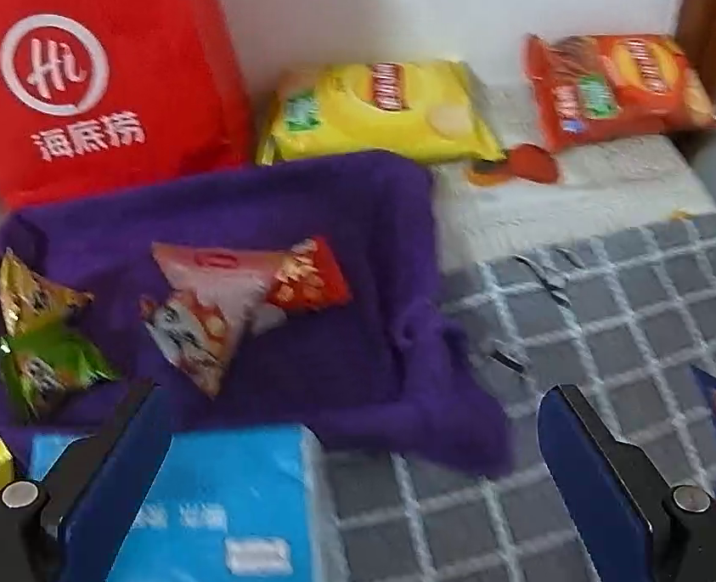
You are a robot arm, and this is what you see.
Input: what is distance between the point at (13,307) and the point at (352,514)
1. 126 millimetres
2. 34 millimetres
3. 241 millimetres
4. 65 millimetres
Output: 3
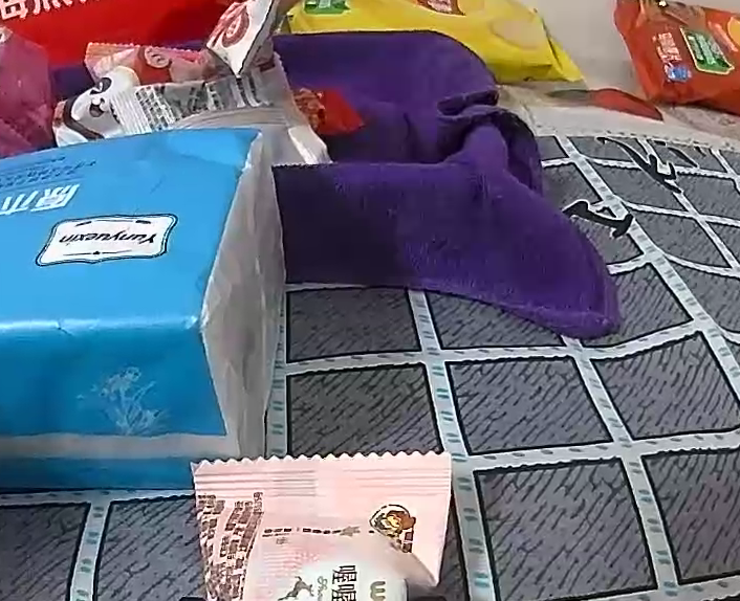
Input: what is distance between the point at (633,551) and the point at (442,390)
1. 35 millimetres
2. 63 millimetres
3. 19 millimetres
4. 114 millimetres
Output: 2
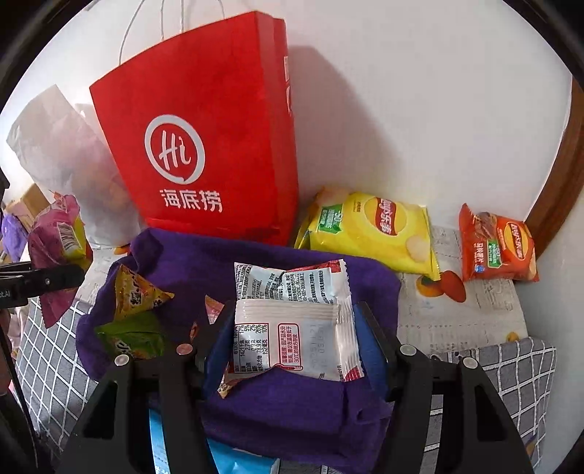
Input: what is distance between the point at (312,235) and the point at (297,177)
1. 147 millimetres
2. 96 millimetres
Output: 2
